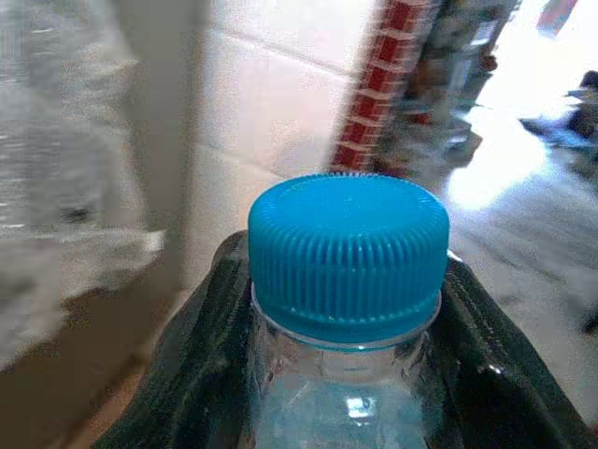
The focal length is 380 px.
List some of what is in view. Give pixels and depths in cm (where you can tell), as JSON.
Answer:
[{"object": "clear bottle", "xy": [342, 412]}, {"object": "ribbed blue cap", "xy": [348, 253], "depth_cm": 5.6}]

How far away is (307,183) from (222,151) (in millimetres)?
697

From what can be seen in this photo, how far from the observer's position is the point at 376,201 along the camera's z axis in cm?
6.9

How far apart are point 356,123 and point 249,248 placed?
1.905 feet

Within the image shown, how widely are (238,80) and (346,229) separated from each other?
2.154 feet

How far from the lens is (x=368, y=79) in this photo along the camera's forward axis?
0.579 m

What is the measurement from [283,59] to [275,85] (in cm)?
4.5

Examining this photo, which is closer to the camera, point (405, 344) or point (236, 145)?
point (405, 344)

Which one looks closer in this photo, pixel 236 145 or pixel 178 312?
pixel 178 312

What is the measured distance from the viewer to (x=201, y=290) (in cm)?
7.2

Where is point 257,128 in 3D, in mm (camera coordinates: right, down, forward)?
(-72, -164, 692)

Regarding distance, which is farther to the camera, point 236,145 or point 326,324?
point 236,145

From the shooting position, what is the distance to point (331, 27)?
56.3 cm

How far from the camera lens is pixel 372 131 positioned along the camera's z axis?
0.619 metres

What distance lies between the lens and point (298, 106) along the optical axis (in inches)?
25.30

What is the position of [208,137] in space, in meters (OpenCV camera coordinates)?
(-0.170, -0.159, 0.740)

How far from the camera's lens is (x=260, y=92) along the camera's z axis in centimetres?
65.7

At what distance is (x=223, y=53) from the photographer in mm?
645
